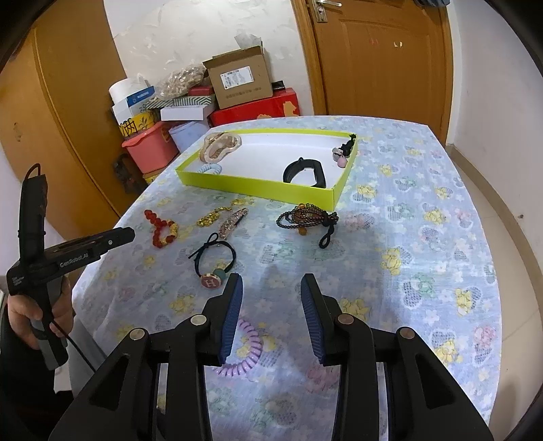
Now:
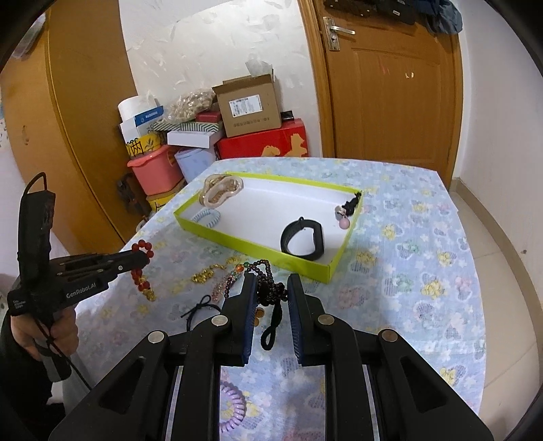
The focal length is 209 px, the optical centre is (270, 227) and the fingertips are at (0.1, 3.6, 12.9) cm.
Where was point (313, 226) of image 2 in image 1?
[313, 165]
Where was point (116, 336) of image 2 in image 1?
[122, 293]
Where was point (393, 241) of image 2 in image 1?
[391, 177]
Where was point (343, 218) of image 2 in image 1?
[340, 157]
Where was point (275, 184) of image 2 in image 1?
[272, 136]
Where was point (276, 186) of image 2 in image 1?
[274, 138]
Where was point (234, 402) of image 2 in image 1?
[249, 335]
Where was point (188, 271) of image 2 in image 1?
[194, 218]
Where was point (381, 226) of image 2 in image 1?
[377, 165]
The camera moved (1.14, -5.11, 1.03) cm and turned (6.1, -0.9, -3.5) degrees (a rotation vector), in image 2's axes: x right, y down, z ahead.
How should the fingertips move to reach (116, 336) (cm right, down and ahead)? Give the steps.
Match in image 1: (122, 293)
Lens distortion: too large to triangulate
Estimated depth ≈ 19.7 cm
Right of the camera ≈ -20.9 cm
Down from the camera ≈ 14.9 cm
From the fingertips = (right, down, depth) - fingertips = (-20.9, 14.9, 19.7) - (0.1, 3.6, 12.9) = (-21.0, 11.3, 6.8) cm
Is that point where the fingertips would close? no
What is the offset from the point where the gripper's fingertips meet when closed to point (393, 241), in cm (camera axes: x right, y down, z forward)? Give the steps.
Match in image 1: (391, 177)
Lens distortion: too large to triangulate
Estimated depth ≈ 24.3 cm
Right of the camera ≈ 16.4 cm
Down from the camera ≈ 1.9 cm
From the fingertips = (right, down, depth) - fingertips = (16.4, 1.9, 24.3) - (0.1, 3.6, 12.9) = (16.3, -1.7, 11.4) cm
Is that point where the fingertips would close? no
